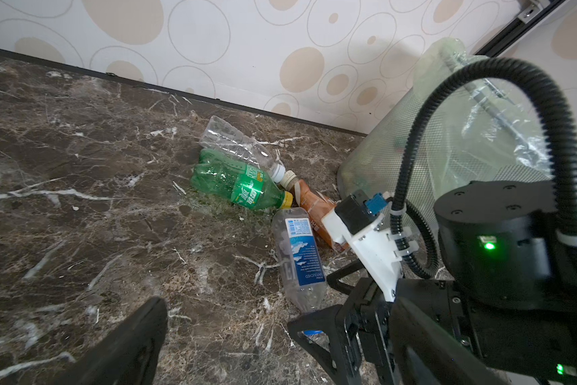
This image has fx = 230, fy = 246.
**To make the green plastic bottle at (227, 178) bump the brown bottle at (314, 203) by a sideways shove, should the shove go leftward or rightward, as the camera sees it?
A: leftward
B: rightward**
B

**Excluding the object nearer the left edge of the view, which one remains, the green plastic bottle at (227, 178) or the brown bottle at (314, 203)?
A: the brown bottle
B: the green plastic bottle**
A

